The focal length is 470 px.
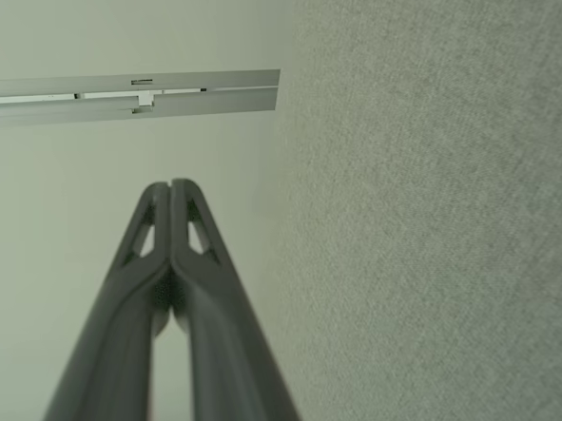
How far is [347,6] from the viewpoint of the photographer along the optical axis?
27.6cm

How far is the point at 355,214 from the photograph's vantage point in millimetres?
288

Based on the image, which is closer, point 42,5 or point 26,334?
point 42,5

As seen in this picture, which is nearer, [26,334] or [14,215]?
[14,215]

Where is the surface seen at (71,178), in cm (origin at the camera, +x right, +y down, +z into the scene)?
(-37.7, -5.5, 80.4)

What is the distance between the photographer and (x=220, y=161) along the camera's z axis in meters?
0.868

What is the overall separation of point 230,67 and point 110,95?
0.675 feet

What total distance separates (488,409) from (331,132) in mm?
165

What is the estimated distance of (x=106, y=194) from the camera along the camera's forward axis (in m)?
0.844

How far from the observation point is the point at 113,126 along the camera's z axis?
76.6 centimetres

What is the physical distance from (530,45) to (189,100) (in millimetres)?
665

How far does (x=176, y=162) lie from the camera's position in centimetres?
84.2

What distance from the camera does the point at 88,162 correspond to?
794 mm

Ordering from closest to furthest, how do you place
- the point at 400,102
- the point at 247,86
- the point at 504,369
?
the point at 504,369 < the point at 400,102 < the point at 247,86

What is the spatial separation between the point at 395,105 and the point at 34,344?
1081mm

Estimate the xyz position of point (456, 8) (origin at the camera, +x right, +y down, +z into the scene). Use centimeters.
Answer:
(6.7, -7.8, 19.5)

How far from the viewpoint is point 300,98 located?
0.365 metres

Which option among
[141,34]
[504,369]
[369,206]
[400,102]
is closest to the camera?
[504,369]

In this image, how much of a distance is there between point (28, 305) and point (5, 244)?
0.178 m

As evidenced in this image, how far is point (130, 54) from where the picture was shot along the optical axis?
27.49 inches

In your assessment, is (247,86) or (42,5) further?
(247,86)

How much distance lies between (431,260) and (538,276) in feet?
0.178

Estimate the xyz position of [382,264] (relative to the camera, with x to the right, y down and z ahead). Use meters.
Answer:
(0.050, 0.027, 0.265)
